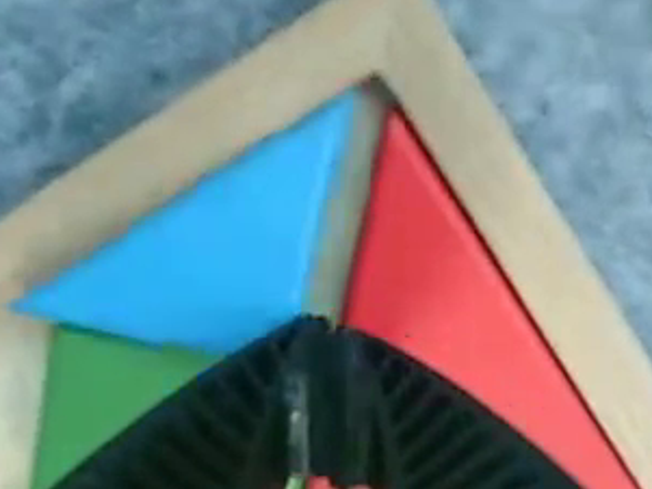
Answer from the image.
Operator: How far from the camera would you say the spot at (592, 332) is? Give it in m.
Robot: It's about 0.13 meters away.
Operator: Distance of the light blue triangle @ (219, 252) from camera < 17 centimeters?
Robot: Yes.
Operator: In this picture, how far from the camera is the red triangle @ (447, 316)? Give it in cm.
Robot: Around 13 centimeters.
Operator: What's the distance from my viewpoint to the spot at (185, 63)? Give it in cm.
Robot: It's 12 centimeters away.
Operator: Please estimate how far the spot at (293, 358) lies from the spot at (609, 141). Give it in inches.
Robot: 2 inches or so.
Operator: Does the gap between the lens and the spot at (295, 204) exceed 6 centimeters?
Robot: Yes.
